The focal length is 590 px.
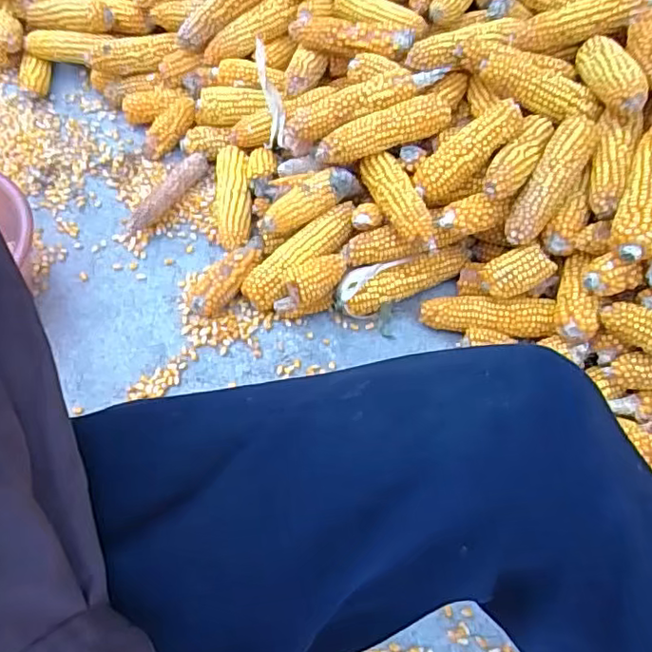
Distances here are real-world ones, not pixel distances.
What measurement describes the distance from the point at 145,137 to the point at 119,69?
0.410ft

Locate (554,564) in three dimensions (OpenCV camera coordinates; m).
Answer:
(0.123, 0.128, 0.318)

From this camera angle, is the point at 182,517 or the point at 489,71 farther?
the point at 489,71

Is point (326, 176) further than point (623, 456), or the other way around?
point (326, 176)

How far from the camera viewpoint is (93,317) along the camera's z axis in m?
0.764

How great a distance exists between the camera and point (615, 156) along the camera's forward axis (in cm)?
69.5

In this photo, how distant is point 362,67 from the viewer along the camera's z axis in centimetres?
80.7

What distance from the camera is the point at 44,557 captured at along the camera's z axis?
9.65 inches

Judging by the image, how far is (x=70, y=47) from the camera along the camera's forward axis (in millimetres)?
944

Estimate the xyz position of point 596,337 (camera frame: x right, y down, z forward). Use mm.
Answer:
(310, 14, 677)

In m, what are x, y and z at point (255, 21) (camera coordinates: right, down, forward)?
(-0.108, -0.463, 0.900)

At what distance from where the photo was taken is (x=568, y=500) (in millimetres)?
291

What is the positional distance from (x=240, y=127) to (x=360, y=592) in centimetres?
71.0

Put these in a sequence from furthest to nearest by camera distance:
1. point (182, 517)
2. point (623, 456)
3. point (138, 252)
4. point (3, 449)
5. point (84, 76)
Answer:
point (84, 76), point (138, 252), point (623, 456), point (182, 517), point (3, 449)

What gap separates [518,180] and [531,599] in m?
0.486

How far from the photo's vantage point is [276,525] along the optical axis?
28.0cm

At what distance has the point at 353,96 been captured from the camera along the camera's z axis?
0.766 metres

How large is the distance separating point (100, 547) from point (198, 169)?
668 millimetres

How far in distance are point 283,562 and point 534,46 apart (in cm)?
76.9

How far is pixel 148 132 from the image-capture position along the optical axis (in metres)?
0.905

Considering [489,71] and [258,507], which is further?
[489,71]

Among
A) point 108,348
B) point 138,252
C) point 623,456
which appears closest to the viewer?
point 623,456

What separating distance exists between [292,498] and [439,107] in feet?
2.031
